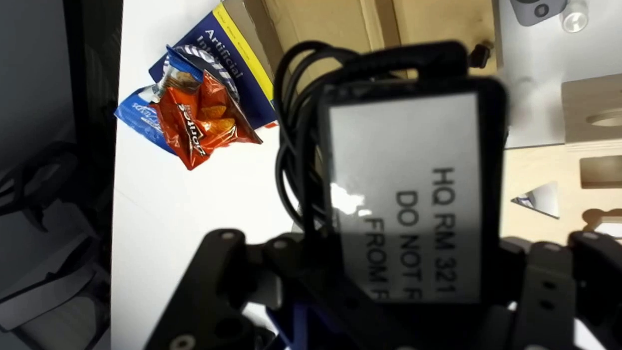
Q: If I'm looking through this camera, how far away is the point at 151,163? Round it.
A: 0.9 metres.
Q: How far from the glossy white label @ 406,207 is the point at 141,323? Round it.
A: 1.8 metres.
